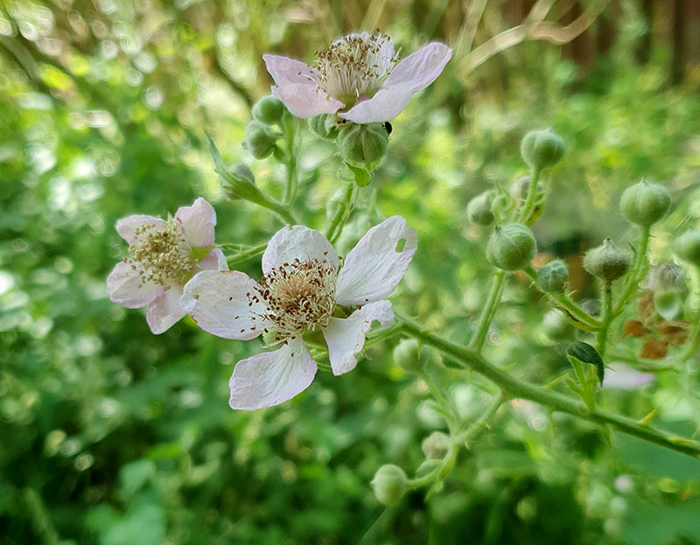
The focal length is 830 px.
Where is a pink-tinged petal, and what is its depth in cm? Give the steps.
Position in the image: (376, 262)
Endpoints: (343, 303), (407, 226)
Size in pixels = sqrt((407 - 343)^2 + (303 - 226)^2) = 100 px
Actual size ≈ 1.2 cm
Distance from the camera = focal length * actual size / size in pixels = 830 * 1.2 / 100 = 10.0 cm
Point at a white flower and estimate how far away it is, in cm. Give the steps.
Position in the image: (301, 305)
Endpoints: (224, 337), (416, 239)
Size in pixels = sqrt((416 - 224)^2 + (337 - 239)^2) = 216 px
Actual size ≈ 2.7 cm
Distance from the camera = focal length * actual size / size in pixels = 830 * 2.7 / 216 = 10.4 cm
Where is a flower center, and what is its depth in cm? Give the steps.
Position in the image: (298, 296)
Endpoints: (269, 321), (332, 265)
Size in pixels = sqrt((332 - 269)^2 + (321 - 265)^2) = 84 px
Actual size ≈ 1.1 cm
Distance from the camera = focal length * actual size / size in pixels = 830 * 1.1 / 84 = 10.9 cm
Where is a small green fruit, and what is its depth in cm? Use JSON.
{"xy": [363, 143], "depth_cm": 10.1}
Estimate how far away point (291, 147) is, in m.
0.12
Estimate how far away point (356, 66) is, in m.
0.11
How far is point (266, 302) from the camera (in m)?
0.11
